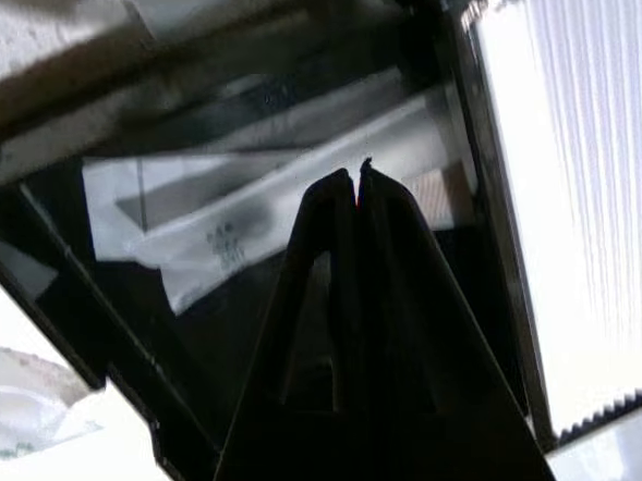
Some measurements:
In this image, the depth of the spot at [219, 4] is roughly 215 mm.
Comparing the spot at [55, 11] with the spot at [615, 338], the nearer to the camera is the spot at [55, 11].
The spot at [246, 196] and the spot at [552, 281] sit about 107 mm from each other.
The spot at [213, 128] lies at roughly 214 mm from the camera.
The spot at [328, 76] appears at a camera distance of 212 mm.
